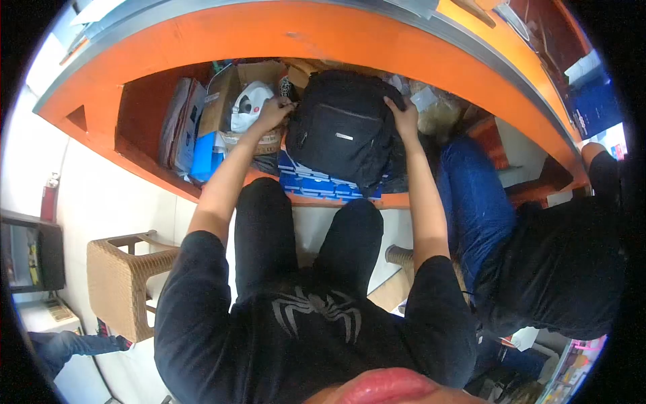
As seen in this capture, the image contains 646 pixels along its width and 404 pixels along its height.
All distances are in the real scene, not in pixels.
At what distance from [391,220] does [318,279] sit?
56.9 centimetres

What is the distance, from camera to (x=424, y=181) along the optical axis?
0.38 meters

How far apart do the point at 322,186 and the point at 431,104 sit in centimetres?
65.0

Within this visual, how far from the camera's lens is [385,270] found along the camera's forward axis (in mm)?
941

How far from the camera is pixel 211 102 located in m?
0.58

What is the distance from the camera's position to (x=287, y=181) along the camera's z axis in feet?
2.36

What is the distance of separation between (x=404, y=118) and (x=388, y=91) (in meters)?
0.08

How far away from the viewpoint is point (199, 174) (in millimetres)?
605

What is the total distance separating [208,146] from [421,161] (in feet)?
2.04

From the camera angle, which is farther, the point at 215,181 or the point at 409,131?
the point at 409,131

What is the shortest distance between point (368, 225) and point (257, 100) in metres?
0.56

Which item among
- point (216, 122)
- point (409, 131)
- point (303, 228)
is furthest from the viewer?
point (303, 228)

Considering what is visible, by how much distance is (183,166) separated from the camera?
0.56 meters

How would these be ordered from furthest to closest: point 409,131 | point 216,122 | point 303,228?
point 303,228 > point 216,122 > point 409,131

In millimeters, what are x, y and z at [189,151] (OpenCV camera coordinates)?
(-427, -182, 587)

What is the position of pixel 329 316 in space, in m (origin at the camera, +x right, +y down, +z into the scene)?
(0.019, 0.155, 0.260)

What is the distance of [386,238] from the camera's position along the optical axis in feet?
3.20

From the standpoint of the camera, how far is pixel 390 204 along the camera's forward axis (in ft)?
2.63

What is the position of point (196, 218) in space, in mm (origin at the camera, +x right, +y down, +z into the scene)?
(-199, 22, 302)

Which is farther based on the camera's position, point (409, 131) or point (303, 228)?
point (303, 228)

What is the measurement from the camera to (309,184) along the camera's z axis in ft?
2.38

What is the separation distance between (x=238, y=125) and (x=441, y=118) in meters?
0.89

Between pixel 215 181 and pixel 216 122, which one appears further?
pixel 216 122
